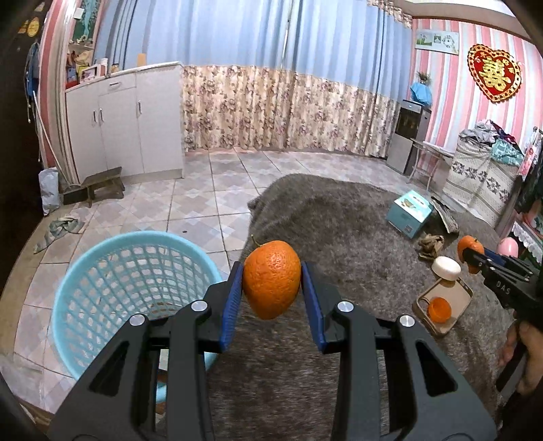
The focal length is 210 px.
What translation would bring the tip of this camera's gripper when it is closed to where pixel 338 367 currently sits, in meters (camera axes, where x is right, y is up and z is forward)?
(0.065, -0.112, 0.027)

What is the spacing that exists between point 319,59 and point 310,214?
231.0 centimetres

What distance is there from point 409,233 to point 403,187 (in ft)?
6.889

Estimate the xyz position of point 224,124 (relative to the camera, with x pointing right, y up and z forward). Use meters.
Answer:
(-0.481, 0.961, 2.005)

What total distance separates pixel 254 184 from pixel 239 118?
2.957ft

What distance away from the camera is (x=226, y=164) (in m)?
1.875

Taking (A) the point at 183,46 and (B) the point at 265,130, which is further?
(B) the point at 265,130

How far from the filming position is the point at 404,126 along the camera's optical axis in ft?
7.407

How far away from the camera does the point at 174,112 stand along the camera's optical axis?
1.274 m

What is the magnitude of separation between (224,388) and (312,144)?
2606 mm

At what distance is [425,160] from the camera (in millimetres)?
2152

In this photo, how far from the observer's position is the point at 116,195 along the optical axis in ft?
4.153

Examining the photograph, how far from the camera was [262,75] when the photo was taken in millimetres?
1792

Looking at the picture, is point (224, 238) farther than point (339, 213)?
Yes

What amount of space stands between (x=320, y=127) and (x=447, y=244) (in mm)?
2311

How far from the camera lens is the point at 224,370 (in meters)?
0.153

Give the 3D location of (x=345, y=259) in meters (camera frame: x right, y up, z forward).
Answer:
(0.106, -0.061, 0.283)

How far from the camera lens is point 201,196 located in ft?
4.489

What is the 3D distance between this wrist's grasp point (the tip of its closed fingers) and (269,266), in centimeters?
2.5

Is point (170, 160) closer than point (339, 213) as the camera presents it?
No

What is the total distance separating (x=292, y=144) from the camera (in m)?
2.374

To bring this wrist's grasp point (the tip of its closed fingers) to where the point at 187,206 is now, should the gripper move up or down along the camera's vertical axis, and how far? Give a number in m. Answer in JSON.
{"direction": "up", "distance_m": 0.102}

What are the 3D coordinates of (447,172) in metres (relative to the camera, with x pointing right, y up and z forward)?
(2.161, 0.538, 1.861)

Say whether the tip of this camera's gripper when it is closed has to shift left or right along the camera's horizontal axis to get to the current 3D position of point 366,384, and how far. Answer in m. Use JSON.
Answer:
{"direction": "right", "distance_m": 0.026}

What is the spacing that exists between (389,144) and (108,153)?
3.358m

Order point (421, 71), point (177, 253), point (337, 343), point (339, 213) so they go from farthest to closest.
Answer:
1. point (421, 71)
2. point (339, 213)
3. point (177, 253)
4. point (337, 343)

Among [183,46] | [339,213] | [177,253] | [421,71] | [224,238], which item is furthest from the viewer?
[421,71]
